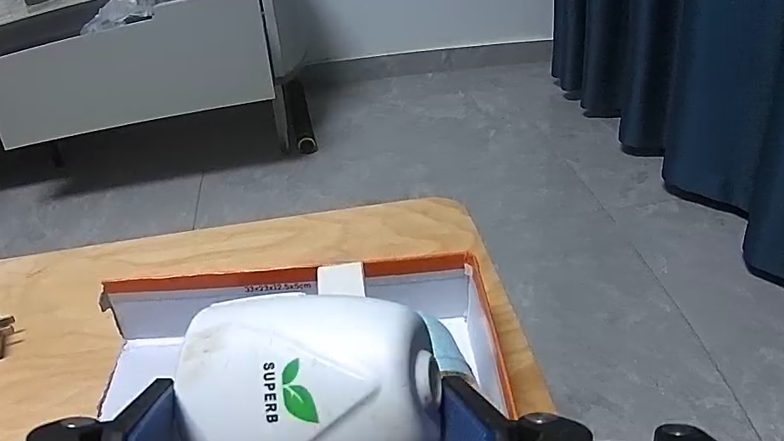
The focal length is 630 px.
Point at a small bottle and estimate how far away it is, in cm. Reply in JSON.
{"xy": [302, 397], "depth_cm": 11.6}
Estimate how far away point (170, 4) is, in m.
1.08
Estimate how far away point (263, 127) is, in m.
1.51
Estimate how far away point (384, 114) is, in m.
1.48
